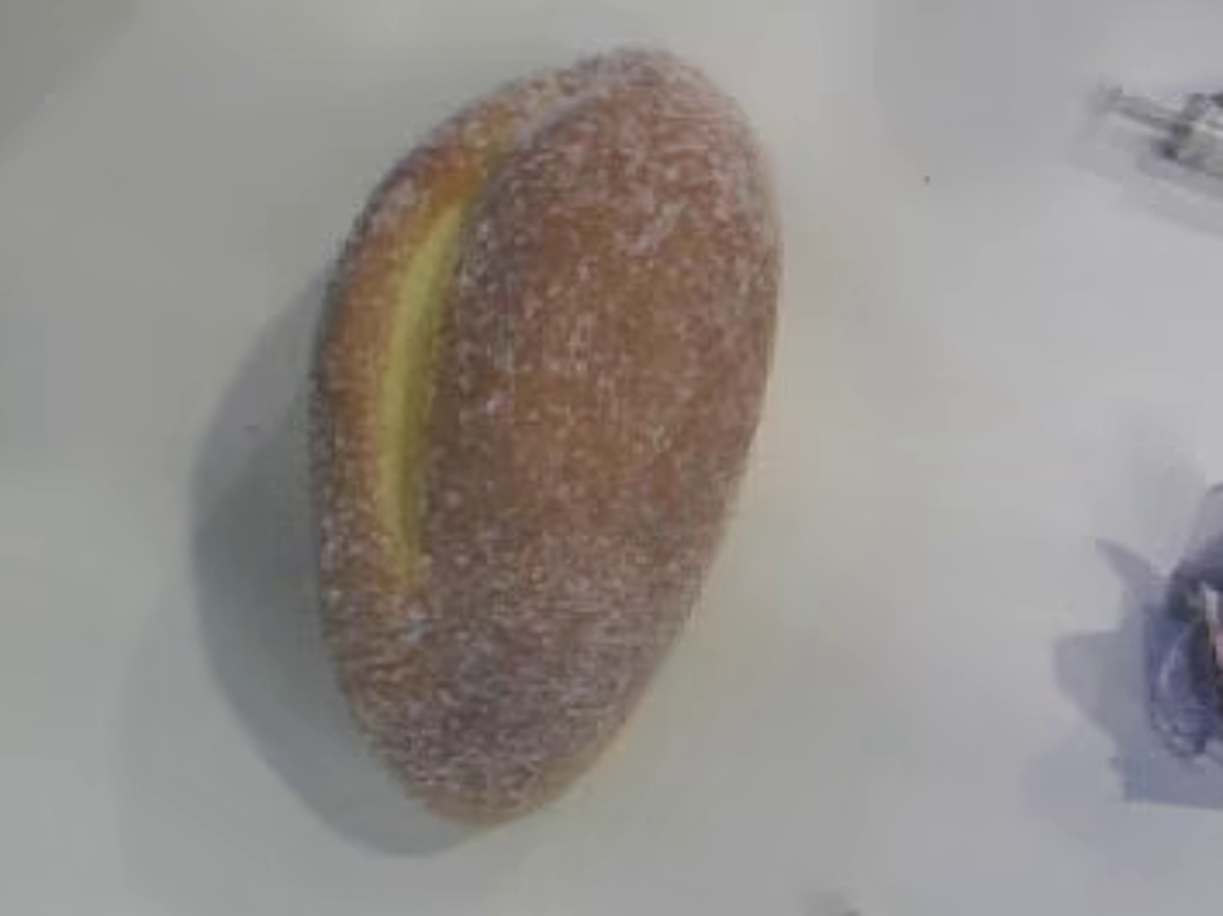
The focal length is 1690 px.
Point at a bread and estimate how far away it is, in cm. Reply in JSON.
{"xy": [551, 305], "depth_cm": 21.4}
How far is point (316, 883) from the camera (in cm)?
26.4
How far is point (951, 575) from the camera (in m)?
0.266
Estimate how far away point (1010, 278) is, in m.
0.274
